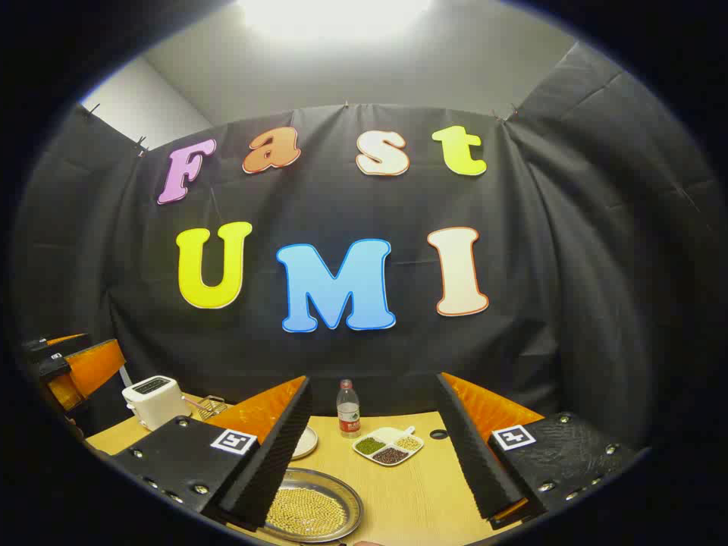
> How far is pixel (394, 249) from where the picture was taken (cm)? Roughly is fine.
73 cm
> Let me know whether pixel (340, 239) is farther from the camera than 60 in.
no
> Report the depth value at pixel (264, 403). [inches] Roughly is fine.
4 in
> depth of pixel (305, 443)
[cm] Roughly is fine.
50 cm
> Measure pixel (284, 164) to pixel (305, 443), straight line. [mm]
1022 mm
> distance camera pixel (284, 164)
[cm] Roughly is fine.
77 cm
